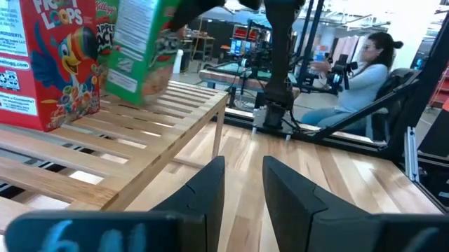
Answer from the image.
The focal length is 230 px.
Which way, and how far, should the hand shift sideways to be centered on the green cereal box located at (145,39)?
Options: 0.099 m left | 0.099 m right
0.099 m left
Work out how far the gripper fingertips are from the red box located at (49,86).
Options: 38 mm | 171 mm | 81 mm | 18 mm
171 mm
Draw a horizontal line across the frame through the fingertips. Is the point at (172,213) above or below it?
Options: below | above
below
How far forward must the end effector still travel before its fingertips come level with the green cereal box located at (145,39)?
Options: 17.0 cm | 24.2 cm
17.0 cm
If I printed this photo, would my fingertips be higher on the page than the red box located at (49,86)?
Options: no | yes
no
